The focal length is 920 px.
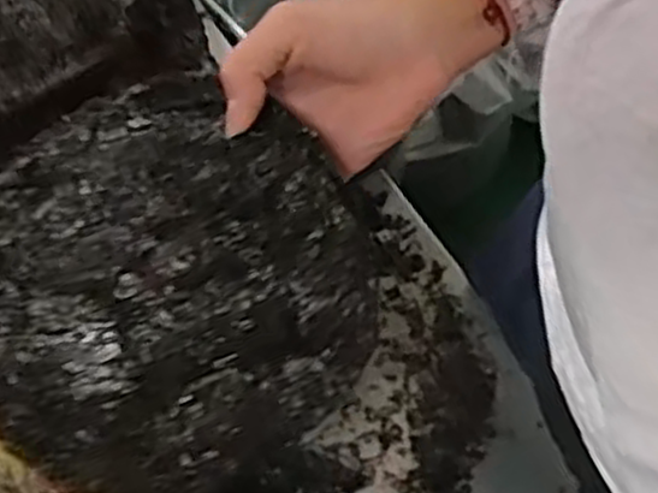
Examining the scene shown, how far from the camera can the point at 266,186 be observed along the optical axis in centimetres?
42.5

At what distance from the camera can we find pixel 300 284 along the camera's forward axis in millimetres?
433

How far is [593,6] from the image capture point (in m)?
0.28

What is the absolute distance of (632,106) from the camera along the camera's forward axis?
0.879 feet

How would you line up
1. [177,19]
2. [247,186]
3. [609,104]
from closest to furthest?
[609,104] < [247,186] < [177,19]

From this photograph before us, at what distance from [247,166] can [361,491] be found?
418mm

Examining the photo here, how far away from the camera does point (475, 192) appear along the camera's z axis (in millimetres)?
1399

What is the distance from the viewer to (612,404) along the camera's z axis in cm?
33.7

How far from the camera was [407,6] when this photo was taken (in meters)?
0.43

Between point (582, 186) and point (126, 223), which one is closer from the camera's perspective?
point (582, 186)

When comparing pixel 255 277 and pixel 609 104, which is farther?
pixel 255 277

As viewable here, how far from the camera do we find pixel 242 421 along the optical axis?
0.45 metres

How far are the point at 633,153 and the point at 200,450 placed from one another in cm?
27.0

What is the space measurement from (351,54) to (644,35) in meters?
0.18

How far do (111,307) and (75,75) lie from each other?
0.18m

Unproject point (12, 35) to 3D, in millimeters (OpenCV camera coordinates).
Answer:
(-201, -134, 562)

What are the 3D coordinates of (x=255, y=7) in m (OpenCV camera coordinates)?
(-0.058, -0.189, 0.712)

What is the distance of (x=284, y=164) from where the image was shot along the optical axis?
423mm

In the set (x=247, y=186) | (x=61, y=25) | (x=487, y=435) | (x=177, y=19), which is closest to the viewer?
(x=247, y=186)

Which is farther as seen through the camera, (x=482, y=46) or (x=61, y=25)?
(x=61, y=25)

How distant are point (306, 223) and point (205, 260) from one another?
0.05 meters

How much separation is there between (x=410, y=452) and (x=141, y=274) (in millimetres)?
403

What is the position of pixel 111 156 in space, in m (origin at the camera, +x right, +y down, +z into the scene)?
(-0.106, -0.044, 0.439)
